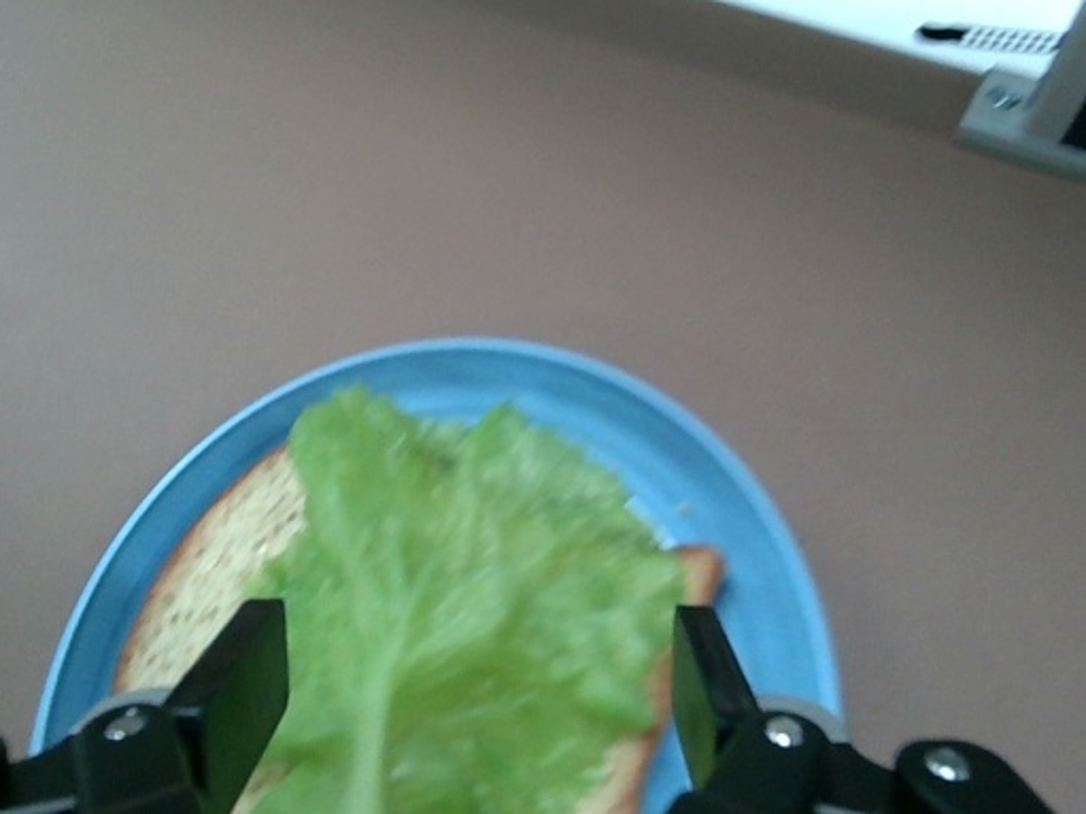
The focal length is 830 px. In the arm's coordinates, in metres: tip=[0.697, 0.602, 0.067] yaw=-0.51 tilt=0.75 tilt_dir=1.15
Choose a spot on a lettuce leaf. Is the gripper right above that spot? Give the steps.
Lettuce leaf: pixel (479, 594)
Spot straight below the gripper: (499, 668)
Offset right in the picture ≈ -0.004 m
Offset up in the picture ≈ 0.016 m
Picture right, in the arm's axes = (cos(yaw), sin(yaw)) = (cos(-0.51), sin(-0.51)) = (0.873, -0.488)
Picture up, in the arm's axes = (-sin(yaw), cos(yaw)) = (0.488, 0.873)
Move = offset right × picture right + offset up × picture up = -0.004 × (0.873, -0.488) + 0.016 × (0.488, 0.873) = (0.004, 0.016) m
Target = tip + move = (0.697, 0.602) + (0.004, 0.016) = (0.701, 0.618) m
Length of the move = √(0.004² + 0.016²) = 0.016 m
Lined up (within 0.02 m)? 0.016 < 0.02, so yes
